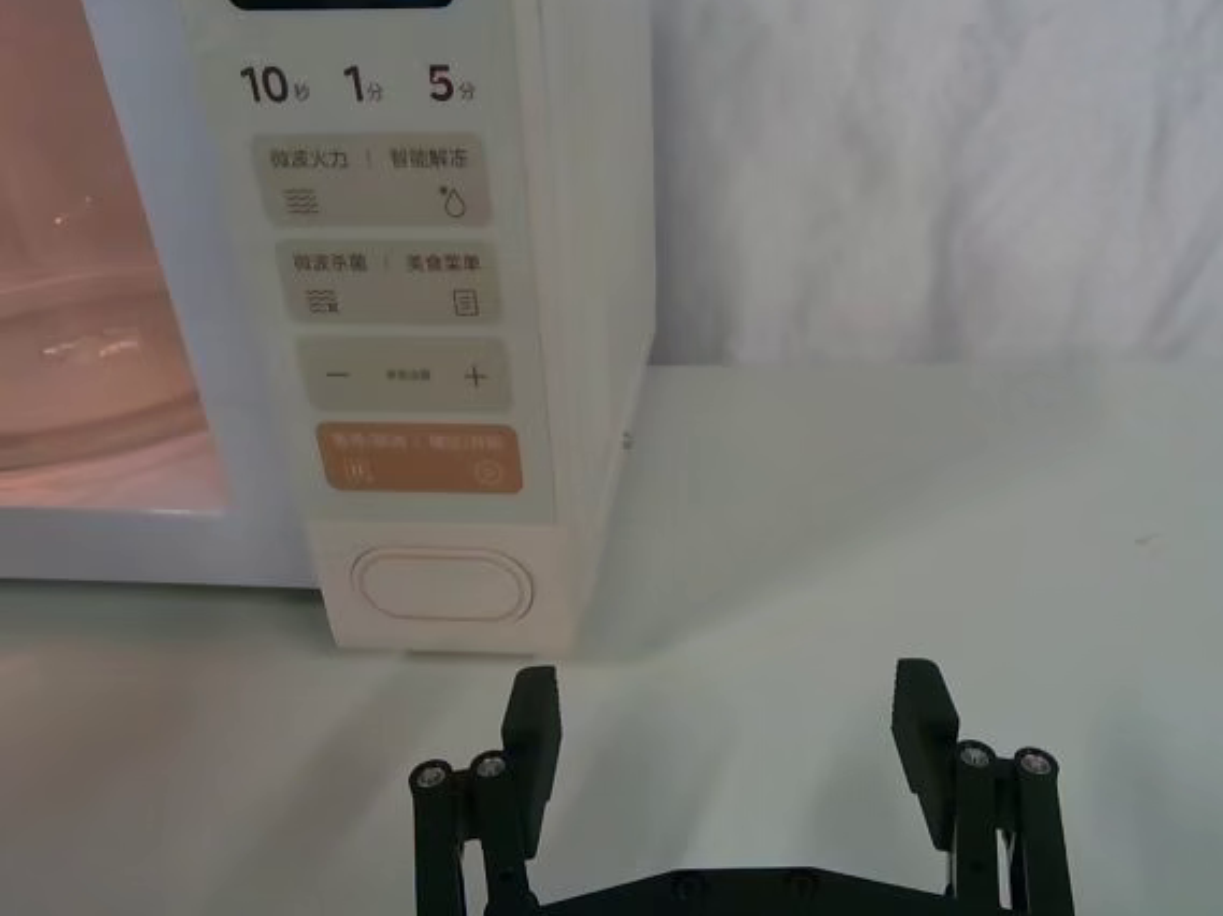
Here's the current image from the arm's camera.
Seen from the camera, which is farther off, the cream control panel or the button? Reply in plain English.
Of the cream control panel and the button, the one with the larger depth is the button.
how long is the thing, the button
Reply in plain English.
The longest measurement of the button is around 2.2 inches.
